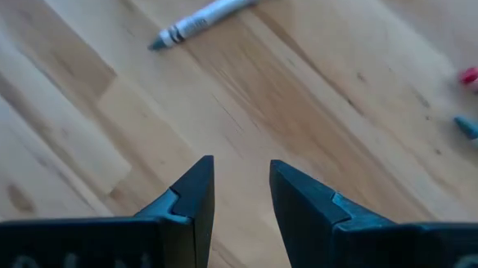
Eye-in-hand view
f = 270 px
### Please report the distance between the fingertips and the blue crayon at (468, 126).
About 113 millimetres straight-line.

